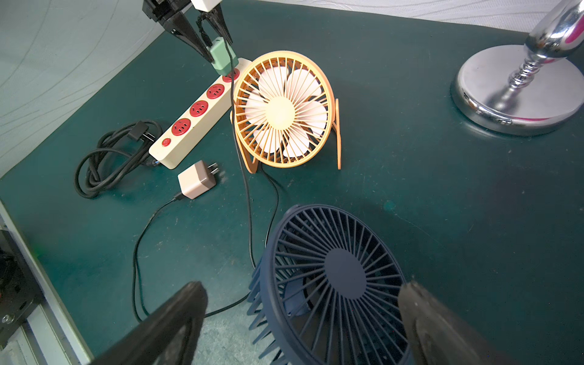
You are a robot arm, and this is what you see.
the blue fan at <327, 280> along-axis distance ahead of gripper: 4.4 centimeters
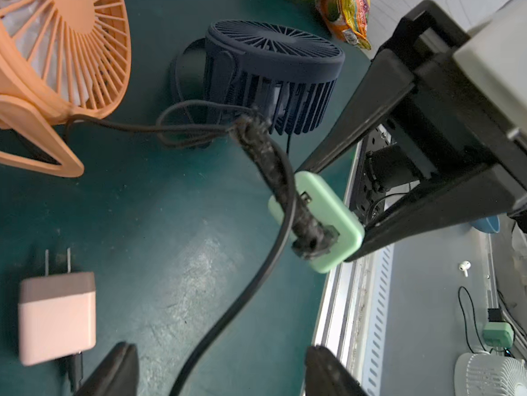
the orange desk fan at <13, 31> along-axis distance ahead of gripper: 8.7 centimeters
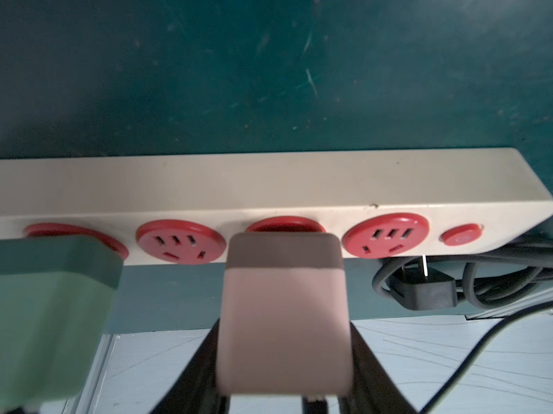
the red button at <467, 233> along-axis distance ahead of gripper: 1.9 centimeters
